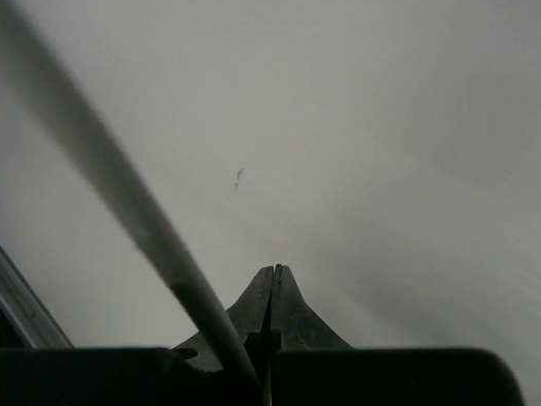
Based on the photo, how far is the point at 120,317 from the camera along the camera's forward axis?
29.4 cm

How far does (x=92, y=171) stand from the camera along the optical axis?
333 millimetres

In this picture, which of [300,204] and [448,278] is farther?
[300,204]

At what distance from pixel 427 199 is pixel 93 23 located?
310 millimetres

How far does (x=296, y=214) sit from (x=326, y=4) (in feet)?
0.369

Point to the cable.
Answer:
[113,179]

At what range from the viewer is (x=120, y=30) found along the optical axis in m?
0.326

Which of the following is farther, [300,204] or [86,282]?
[86,282]

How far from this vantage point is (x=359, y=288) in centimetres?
19.3

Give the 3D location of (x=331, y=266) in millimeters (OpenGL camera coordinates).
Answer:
(30, -32, -203)

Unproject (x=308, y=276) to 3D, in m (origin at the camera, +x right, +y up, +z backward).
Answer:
(0.020, -0.038, -0.209)

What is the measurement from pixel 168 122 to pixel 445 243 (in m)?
0.196

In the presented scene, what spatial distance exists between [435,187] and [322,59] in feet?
0.300

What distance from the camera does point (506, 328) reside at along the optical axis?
0.155 meters

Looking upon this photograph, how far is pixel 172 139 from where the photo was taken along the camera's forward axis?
279 millimetres

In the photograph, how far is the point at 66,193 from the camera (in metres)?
0.349

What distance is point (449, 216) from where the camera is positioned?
0.565ft

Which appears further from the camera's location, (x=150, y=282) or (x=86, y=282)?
(x=86, y=282)
